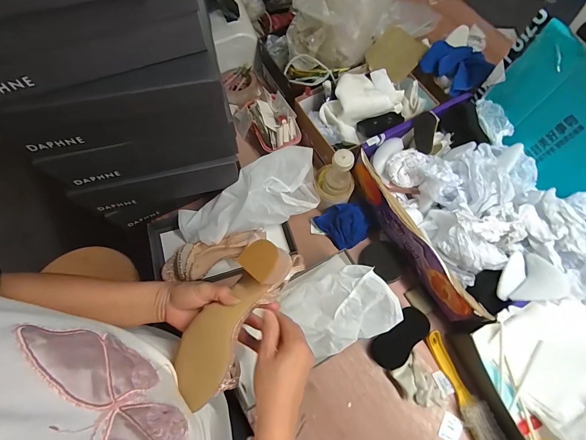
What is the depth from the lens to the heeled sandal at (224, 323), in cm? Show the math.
Opposite edges: (275, 246), (185, 402)
Real size across the line of sight ≈ 24.3 cm
Size in the image = √((275 − 185)² + (402 − 246)²) = 180 px
Focal length ≈ 310 px
Distance = focal length × real size / size in the image = 310 × 24.3 / 180 = 41.9 cm
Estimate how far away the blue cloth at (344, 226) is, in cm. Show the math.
Opposite edges: (320, 232), (359, 206)
Real size across the line of sight ≈ 10.5 cm
Size in the image = √((359 − 320)² + (232 − 206)²) = 47 px
Distance = focal length × real size / size in the image = 310 × 10.5 / 47 = 69.3 cm
